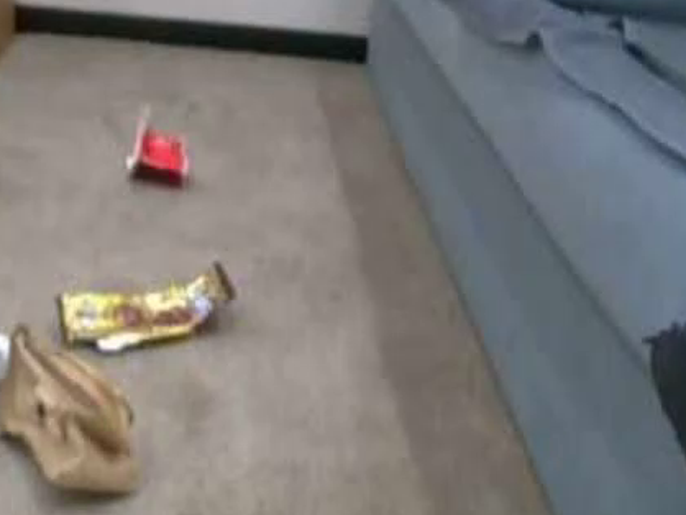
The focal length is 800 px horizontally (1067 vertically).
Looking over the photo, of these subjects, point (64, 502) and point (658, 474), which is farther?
point (64, 502)

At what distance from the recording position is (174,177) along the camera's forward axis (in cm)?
127.0

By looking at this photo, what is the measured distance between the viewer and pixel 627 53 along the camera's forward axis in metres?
0.753

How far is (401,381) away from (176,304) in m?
0.272

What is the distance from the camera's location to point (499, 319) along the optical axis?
92.2cm

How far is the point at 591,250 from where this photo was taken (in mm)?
661

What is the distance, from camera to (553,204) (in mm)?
739

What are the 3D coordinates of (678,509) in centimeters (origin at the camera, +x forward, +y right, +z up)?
(55.8, 22.5, -12.9)

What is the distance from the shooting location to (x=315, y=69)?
185.4cm

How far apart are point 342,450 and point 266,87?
100.5 cm

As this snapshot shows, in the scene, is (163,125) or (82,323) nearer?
(82,323)

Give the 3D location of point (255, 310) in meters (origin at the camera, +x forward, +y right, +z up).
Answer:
(0.985, -0.111, -0.051)

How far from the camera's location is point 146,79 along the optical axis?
162.9cm

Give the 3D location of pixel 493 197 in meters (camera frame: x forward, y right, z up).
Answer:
(0.959, 0.171, 0.050)

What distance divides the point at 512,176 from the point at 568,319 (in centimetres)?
16.8

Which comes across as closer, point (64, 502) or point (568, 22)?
point (64, 502)

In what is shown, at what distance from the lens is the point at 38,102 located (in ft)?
4.759

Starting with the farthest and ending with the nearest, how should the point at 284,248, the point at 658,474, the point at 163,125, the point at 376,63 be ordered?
the point at 376,63 > the point at 163,125 > the point at 284,248 > the point at 658,474

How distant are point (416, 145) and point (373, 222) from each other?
16.3cm

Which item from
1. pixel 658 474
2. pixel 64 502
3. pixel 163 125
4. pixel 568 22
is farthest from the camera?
pixel 163 125

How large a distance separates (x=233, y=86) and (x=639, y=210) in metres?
1.182

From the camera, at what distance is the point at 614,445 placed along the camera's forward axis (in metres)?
0.641

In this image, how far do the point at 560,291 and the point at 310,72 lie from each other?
45.25 inches
